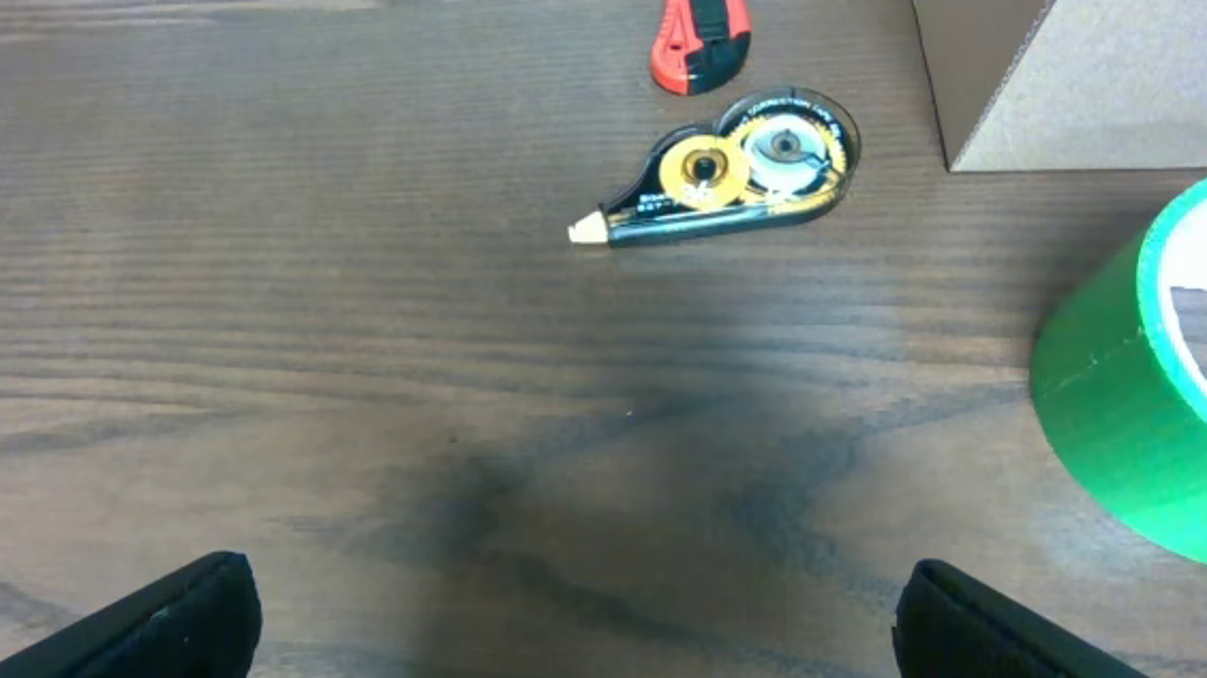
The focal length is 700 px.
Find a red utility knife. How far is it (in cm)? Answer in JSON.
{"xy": [703, 41], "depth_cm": 26.5}
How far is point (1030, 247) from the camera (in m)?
0.234
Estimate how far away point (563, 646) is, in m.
0.193
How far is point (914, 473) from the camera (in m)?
0.204
